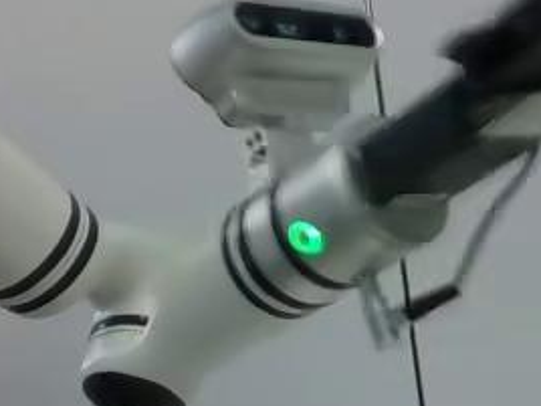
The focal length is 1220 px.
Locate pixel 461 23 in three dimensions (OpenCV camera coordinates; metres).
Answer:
(0.130, -0.122, 0.833)

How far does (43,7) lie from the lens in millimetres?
839

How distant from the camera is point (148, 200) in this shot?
846 millimetres

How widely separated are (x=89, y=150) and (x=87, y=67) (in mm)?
55

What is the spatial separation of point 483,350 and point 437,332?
0.036 meters

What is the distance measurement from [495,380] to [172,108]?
0.962 ft

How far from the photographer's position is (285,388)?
2.798 ft

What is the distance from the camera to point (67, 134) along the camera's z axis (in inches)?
33.27

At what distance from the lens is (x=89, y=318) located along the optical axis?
854 mm

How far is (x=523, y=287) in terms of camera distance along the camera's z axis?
0.844m

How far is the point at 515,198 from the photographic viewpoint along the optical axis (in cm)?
84.1

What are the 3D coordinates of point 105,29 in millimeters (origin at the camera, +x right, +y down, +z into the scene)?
(-109, -115, 839)

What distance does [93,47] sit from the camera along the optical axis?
2.757 feet

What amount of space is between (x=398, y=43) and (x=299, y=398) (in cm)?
25.6

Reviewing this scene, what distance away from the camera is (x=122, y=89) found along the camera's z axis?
0.842 m

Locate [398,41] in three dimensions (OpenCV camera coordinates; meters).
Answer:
(0.087, -0.110, 0.835)
